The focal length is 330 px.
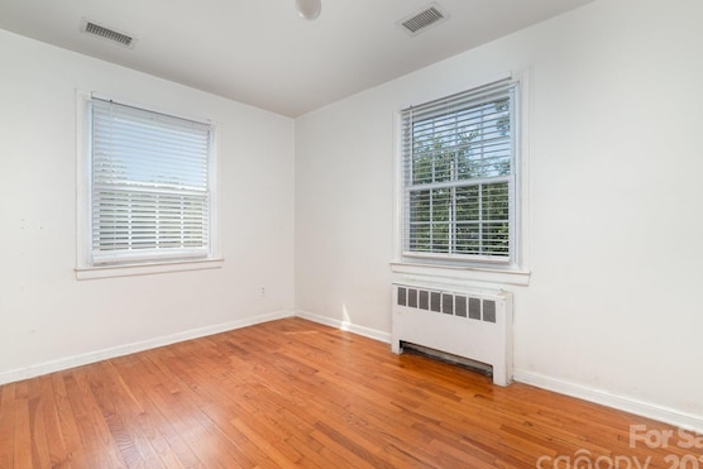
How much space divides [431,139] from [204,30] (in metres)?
2.13

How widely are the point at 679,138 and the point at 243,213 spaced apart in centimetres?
394

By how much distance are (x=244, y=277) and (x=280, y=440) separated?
2.44 m

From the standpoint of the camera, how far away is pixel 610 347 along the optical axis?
2208mm

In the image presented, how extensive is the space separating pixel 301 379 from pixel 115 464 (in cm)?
123

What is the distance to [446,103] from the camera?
9.86ft

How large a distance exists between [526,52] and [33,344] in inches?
181

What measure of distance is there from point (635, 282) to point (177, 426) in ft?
9.95

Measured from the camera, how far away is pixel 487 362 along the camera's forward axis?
2.57 metres

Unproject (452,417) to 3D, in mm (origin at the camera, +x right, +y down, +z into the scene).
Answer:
(639, 1161, 2093)

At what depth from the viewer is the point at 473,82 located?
110 inches

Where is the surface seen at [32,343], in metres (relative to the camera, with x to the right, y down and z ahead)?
(-2.59, 0.88, 2.71)

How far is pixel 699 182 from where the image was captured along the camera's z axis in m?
1.91

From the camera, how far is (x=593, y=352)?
2.27 meters

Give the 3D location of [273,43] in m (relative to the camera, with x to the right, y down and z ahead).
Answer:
(-0.65, -1.59, 2.72)

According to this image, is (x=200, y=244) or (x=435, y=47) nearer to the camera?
(x=435, y=47)

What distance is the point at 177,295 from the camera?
3.52 metres

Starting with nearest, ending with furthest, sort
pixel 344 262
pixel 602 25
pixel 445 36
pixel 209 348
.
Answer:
1. pixel 602 25
2. pixel 445 36
3. pixel 209 348
4. pixel 344 262

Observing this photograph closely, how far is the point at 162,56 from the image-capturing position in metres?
2.94

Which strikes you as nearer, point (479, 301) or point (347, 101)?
point (479, 301)

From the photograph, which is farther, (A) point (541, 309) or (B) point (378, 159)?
(B) point (378, 159)

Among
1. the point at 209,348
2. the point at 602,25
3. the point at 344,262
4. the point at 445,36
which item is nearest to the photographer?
the point at 602,25

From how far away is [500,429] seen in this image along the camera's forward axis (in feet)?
6.47
